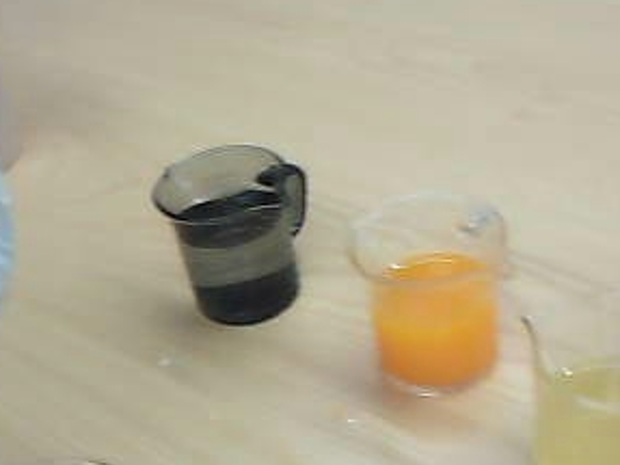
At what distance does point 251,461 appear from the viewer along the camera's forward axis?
1.225 ft

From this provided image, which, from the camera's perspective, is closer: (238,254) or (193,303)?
(238,254)

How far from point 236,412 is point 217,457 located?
0.025 m

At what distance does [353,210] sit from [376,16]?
0.228 meters

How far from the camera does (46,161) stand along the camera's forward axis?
23.39 inches

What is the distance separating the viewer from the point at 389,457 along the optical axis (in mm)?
364

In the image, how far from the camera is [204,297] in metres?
0.440

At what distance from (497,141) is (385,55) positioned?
0.131 metres

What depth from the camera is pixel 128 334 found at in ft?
1.475

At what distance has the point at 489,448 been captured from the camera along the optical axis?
35.9cm

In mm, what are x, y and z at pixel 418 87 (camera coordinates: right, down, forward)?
(64, -85, 593)

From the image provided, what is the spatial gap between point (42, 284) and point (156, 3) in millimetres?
336

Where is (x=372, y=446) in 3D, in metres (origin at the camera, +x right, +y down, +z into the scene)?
(0.024, 0.082, 0.370)

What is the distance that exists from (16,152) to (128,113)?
7.3 cm

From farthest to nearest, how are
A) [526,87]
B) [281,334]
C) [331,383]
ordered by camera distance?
[526,87], [281,334], [331,383]

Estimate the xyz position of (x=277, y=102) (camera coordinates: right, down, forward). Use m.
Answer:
(-0.020, -0.078, 0.606)

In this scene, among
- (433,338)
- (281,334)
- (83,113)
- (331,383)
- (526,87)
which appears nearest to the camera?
(433,338)

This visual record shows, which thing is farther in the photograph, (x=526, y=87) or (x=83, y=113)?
(x=83, y=113)

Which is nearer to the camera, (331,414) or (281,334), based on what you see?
(331,414)

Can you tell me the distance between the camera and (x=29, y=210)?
21.70 inches

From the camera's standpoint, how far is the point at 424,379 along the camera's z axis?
0.381 meters

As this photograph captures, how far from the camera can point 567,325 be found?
1.333ft

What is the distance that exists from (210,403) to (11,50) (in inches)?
16.71
